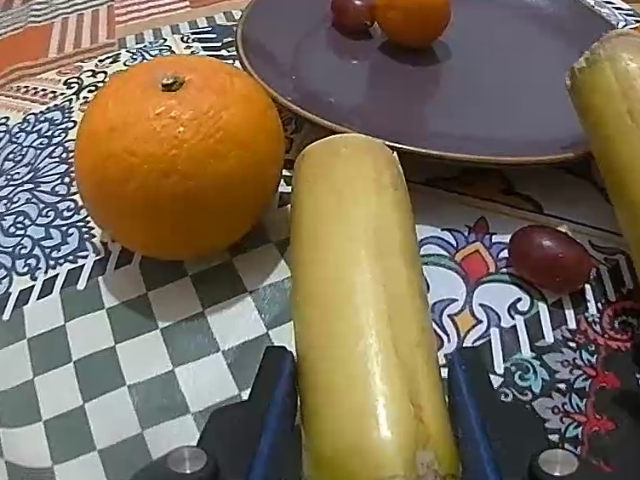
the small dark red fruit at (551, 260) to the purple plate at (485, 94) dist:
0.093 m
the large orange at (178, 156) distance from viewpoint:
0.129 m
farther from viewpoint the small dark red fruit at (551, 260) vs the purple plate:
the purple plate
length of the small dark red fruit at (551, 260):
0.028 m
